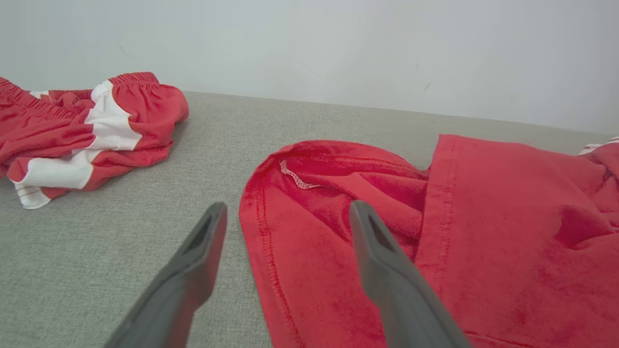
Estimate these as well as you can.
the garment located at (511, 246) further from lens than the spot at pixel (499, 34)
no

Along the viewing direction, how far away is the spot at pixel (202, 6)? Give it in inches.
21.6in

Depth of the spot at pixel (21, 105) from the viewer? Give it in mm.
286mm

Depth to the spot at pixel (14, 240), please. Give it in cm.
18.3cm

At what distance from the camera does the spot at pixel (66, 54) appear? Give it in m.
0.568m

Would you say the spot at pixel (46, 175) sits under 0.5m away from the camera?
yes

